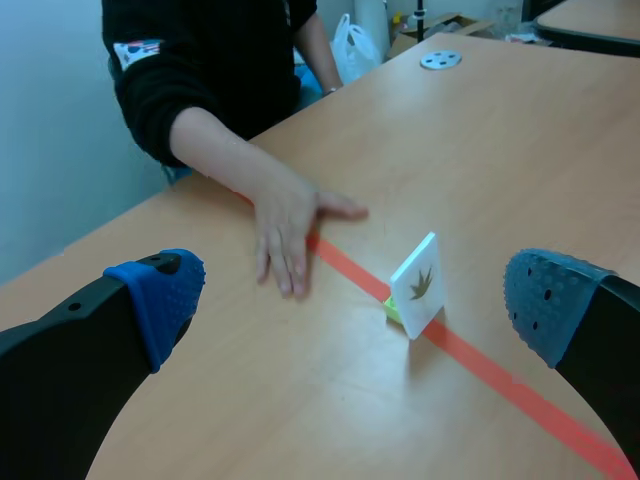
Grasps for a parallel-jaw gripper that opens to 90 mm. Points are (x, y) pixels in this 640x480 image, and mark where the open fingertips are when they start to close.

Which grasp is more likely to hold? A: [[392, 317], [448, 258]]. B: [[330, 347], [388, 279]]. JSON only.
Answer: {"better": "A", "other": "slips"}

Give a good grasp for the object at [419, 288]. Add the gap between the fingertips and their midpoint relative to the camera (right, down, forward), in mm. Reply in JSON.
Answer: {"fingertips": [[393, 268], [446, 290]], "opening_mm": 49, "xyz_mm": [79, 25, 325]}

